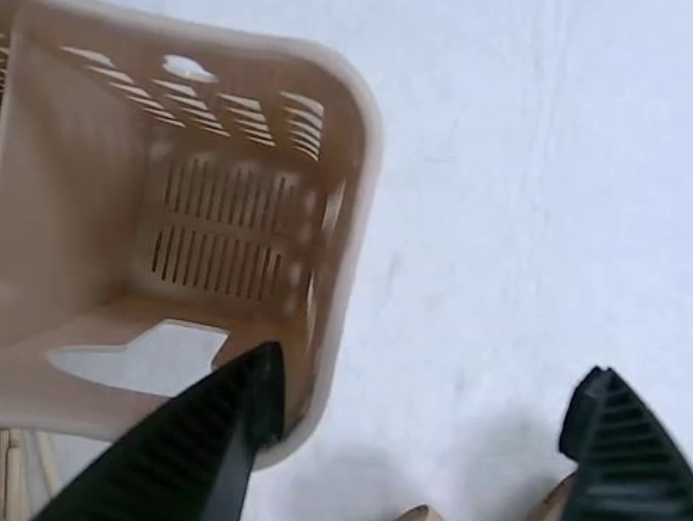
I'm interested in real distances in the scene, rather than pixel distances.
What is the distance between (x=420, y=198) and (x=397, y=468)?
113mm

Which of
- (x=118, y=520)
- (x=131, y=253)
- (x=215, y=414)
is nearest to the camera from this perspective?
(x=118, y=520)

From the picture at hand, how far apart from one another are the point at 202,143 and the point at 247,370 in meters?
0.153

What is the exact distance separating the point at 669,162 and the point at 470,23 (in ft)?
0.332

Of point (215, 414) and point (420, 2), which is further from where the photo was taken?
point (420, 2)

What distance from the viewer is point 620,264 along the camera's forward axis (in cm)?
27.5

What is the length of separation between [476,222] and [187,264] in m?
0.122

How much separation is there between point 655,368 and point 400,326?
0.107 metres

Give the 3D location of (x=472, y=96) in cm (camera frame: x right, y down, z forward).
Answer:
(5.2, -6.9, 27.3)

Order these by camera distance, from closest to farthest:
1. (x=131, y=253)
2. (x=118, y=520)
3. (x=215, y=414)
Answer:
(x=118, y=520) → (x=215, y=414) → (x=131, y=253)

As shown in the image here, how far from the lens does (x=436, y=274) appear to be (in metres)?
0.270

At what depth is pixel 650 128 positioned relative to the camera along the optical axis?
0.909ft

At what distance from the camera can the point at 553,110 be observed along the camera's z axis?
0.275m

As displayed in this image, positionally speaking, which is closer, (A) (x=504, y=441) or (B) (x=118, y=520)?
(B) (x=118, y=520)

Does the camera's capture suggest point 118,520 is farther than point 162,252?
No

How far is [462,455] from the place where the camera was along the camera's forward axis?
268 mm

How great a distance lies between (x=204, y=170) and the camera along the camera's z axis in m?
0.255

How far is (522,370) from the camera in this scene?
10.67 inches

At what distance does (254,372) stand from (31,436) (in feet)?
0.622

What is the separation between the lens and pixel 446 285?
0.270m

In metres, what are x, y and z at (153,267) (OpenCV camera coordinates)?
(-0.079, 0.003, 0.257)

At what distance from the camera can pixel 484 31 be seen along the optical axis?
27.4 cm

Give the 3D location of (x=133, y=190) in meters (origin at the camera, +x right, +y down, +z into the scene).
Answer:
(-0.082, -0.027, 0.242)
